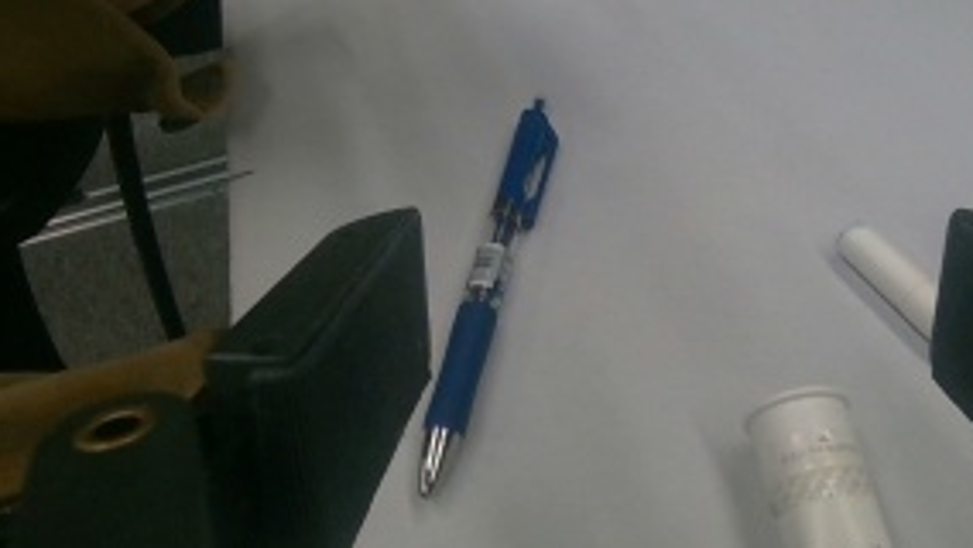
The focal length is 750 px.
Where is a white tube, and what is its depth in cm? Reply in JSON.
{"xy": [823, 505], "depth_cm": 16.0}
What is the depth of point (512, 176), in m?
0.253
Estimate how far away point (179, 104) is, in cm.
26.9
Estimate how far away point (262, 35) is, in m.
0.328
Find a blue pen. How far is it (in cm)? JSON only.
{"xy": [536, 142], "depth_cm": 26.3}
